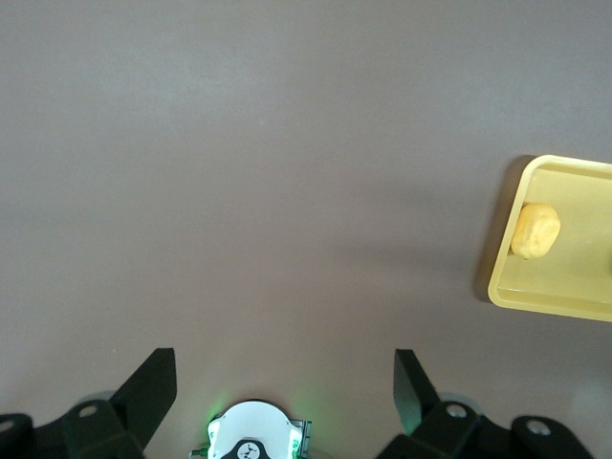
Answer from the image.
What would the potato measure tip to tip? 9.2 cm
